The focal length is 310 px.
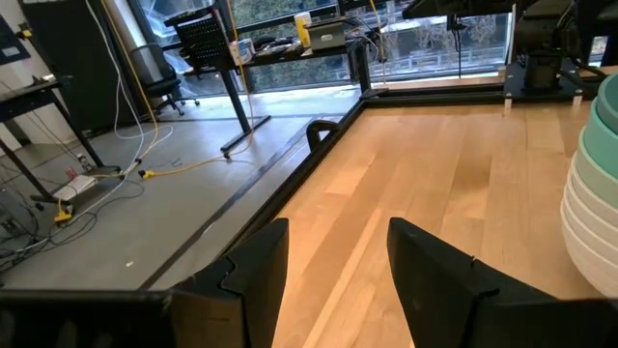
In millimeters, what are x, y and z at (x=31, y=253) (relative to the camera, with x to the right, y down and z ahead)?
(-2092, 569, 2306)

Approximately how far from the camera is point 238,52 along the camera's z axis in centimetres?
236.0

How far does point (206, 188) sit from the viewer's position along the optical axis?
250.3 centimetres

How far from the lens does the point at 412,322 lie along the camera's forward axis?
0.086m

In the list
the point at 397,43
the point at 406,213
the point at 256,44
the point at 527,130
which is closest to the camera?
the point at 406,213

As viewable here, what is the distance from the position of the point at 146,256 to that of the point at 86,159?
5.944 feet

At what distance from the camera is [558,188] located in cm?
40.4

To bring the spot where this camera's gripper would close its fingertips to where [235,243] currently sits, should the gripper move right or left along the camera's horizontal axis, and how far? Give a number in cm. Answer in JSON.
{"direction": "left", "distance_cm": 11.7}

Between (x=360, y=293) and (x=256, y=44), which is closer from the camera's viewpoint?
(x=360, y=293)

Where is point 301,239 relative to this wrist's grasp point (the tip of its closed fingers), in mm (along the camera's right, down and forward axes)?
(-25, 69, 339)

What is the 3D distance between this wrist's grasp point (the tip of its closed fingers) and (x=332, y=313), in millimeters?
264

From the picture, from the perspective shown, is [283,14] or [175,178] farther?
[283,14]

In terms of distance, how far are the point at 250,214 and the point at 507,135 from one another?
173.4cm

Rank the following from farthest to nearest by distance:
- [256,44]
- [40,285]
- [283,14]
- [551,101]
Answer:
1. [283,14]
2. [256,44]
3. [40,285]
4. [551,101]

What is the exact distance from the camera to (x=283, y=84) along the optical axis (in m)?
4.003

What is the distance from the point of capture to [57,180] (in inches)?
122.30

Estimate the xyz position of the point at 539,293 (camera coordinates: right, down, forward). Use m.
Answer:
(0.044, 0.023, 0.060)

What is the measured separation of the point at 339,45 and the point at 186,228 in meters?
1.558

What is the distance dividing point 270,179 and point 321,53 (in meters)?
0.971

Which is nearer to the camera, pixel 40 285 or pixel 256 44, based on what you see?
pixel 40 285

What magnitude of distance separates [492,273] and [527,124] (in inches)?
23.67

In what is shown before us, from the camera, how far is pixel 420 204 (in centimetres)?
44.5

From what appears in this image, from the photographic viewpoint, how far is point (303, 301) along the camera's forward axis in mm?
362

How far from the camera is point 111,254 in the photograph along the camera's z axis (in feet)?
6.742

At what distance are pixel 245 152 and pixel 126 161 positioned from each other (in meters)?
1.489

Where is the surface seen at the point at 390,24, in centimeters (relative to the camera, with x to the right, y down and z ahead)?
(77.4, -150.1, 305.6)

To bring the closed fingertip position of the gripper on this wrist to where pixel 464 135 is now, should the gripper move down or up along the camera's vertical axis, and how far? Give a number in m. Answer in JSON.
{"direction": "up", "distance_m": 0.095}
